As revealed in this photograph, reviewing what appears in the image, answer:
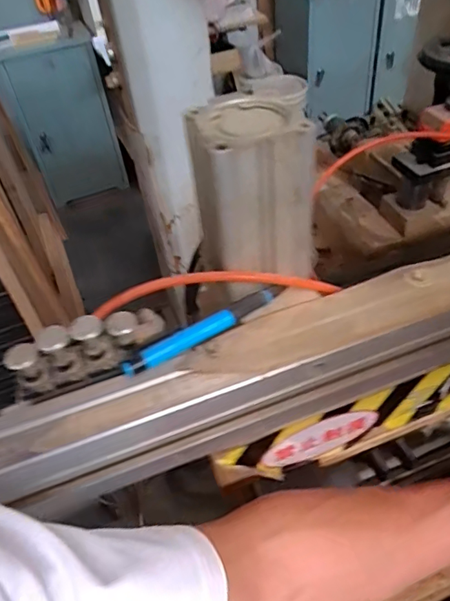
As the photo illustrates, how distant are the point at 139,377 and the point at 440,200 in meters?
0.577

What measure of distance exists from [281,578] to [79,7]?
267.5cm

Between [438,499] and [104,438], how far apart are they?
0.273m

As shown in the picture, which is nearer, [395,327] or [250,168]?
[250,168]

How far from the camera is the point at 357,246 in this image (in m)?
0.727

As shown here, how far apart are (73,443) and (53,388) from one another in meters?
0.039

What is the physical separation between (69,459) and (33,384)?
5.3 cm

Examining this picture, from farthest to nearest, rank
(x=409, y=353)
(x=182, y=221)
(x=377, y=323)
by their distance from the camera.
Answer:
1. (x=182, y=221)
2. (x=409, y=353)
3. (x=377, y=323)

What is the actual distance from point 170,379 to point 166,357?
1.5 centimetres

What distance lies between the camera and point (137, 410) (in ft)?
1.009

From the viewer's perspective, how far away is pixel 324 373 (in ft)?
1.133

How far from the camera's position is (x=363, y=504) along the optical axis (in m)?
0.370

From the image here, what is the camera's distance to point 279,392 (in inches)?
13.40

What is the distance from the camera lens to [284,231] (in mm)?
316

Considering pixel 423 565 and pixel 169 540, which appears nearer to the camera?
pixel 169 540

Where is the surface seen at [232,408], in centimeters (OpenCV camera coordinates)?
(0.5, 7.4, 33.2)

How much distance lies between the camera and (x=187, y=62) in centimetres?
72.7

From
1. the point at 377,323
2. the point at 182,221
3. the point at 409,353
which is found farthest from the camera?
the point at 182,221

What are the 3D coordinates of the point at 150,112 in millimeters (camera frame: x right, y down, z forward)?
(-133, -332, 850)

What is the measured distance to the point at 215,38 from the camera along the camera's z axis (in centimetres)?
250.3

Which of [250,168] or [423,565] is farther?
[423,565]

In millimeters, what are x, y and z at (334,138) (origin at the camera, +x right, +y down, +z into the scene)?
(230, -338, 1003)

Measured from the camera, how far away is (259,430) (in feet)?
1.198
